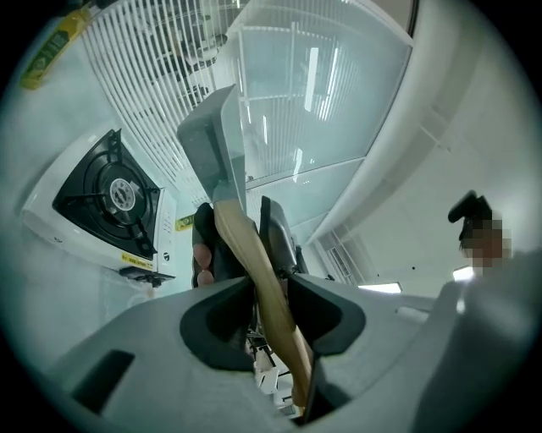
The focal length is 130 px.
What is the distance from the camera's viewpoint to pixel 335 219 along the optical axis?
2536 mm

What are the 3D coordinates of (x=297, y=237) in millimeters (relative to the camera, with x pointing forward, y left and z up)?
(2533, -526, -452)

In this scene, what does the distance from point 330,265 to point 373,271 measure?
110.6 cm

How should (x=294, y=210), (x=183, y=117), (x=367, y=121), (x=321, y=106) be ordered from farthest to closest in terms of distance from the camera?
(x=294, y=210)
(x=367, y=121)
(x=321, y=106)
(x=183, y=117)

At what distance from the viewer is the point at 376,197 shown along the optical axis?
2012mm

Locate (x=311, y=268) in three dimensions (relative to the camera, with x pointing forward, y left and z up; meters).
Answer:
(3.658, -1.210, -1.644)

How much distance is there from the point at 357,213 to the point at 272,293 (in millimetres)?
3145

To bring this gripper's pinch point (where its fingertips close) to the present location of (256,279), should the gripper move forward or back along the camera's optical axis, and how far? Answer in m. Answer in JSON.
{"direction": "back", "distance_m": 0.019}

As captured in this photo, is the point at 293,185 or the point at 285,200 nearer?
the point at 293,185

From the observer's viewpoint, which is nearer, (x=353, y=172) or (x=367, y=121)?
(x=367, y=121)

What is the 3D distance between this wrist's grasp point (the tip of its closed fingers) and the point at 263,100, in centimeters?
65.4

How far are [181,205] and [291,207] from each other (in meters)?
1.01

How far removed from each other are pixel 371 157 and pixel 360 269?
3.03 m

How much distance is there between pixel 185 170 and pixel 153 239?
48.4 cm

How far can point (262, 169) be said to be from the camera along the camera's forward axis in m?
0.78

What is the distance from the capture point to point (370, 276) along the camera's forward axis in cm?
255.2

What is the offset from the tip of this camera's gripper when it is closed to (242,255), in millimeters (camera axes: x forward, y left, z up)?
(-15, 30, 22)

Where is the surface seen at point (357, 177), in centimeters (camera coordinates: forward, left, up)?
(131.4, -101.4, 44.6)

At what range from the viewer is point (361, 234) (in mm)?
2624

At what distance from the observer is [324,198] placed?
148.0cm

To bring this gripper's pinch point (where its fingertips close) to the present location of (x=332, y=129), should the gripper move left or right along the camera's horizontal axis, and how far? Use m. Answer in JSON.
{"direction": "right", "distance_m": 0.378}

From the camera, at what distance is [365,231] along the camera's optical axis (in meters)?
2.48

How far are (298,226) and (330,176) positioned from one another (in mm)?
1030

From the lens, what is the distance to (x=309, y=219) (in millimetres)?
1905

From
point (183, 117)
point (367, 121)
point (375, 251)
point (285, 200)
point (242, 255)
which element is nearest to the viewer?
point (242, 255)

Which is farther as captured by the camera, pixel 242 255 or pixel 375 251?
pixel 375 251

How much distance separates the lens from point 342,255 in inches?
125.10
